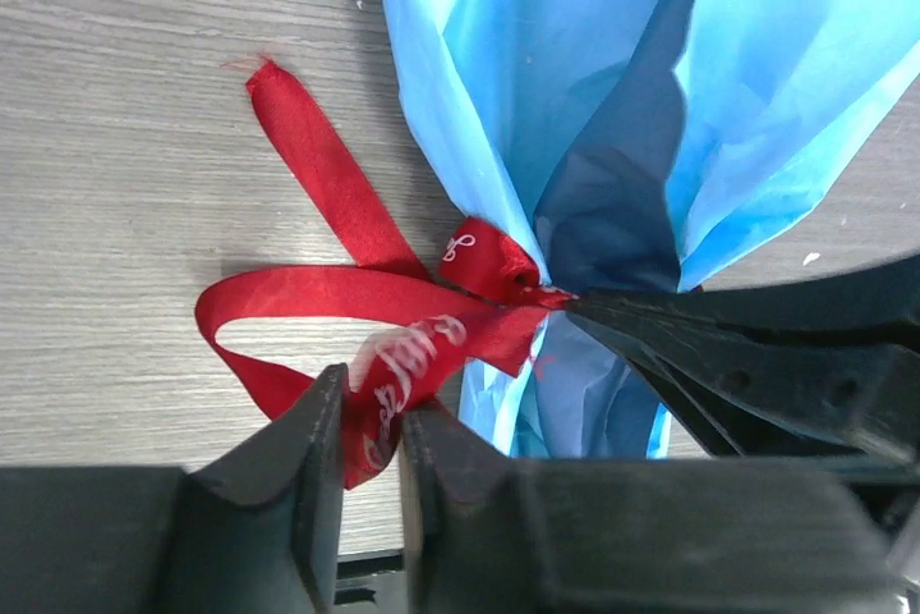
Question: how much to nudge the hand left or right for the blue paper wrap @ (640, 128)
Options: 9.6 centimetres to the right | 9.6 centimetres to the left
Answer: 9.6 centimetres to the right

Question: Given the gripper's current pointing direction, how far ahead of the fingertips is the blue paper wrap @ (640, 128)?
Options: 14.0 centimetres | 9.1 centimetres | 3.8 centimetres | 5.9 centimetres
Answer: 9.1 centimetres

